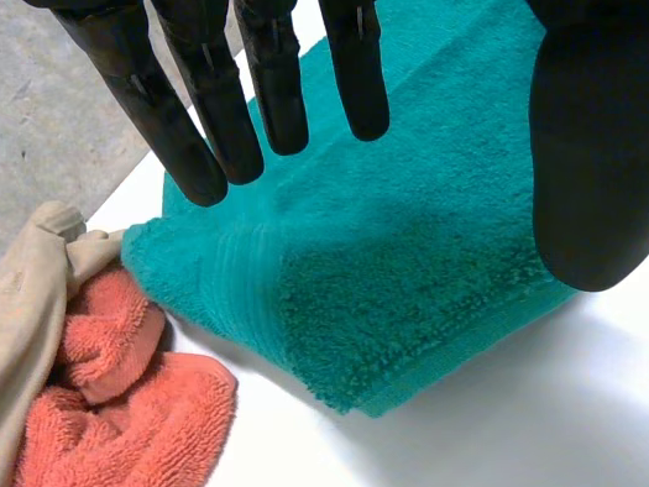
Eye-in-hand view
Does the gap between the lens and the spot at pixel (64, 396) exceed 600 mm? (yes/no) no
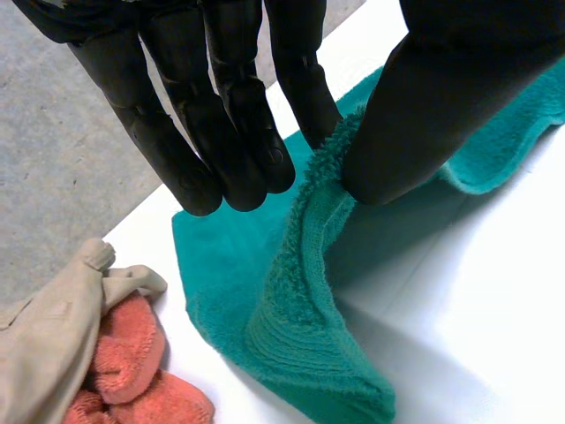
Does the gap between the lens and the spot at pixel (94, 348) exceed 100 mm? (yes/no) yes
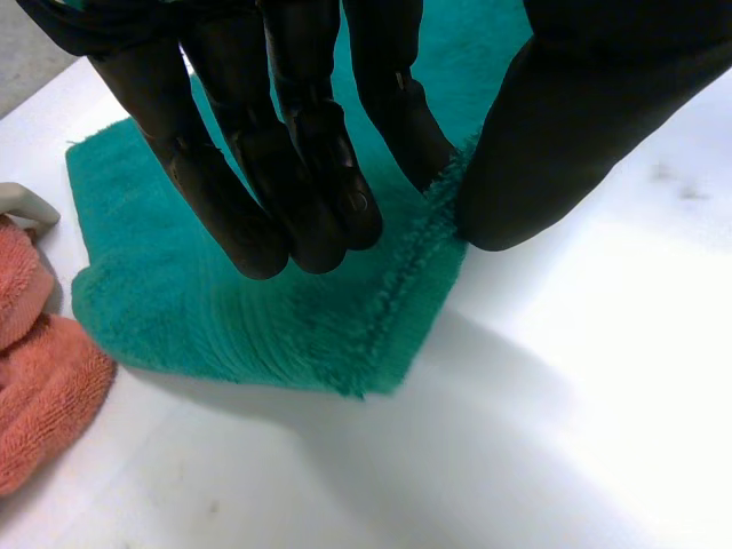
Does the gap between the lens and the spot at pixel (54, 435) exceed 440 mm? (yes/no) no
